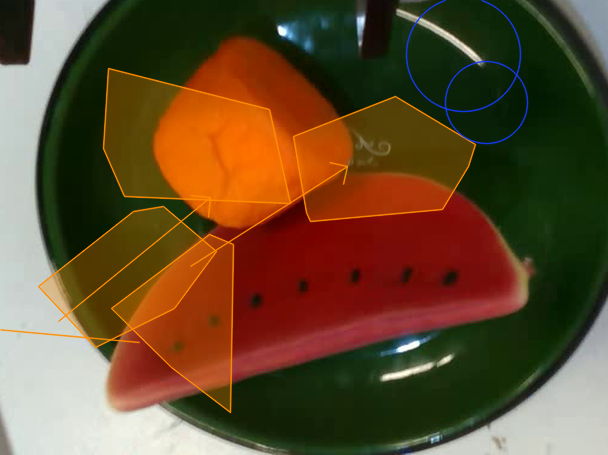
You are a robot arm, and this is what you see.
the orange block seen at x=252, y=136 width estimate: 6.6 cm
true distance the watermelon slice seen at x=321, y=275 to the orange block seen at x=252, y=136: 5.5 cm
